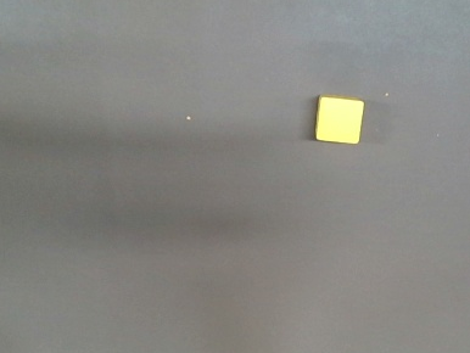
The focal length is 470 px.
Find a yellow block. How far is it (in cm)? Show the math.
Position in the image: (339, 115)
Edges: (316, 117), (361, 121)
Apparent size = sqrt((361 - 316)**2 + (121 - 117)**2) = 45 px
Real size ~ 5.2 cm
Distance from the camera = focal length * real size / apparent size = 470 * 5.2 / 45 = 54.3 cm
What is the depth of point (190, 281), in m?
0.670
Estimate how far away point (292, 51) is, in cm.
56.9
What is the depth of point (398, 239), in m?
0.632
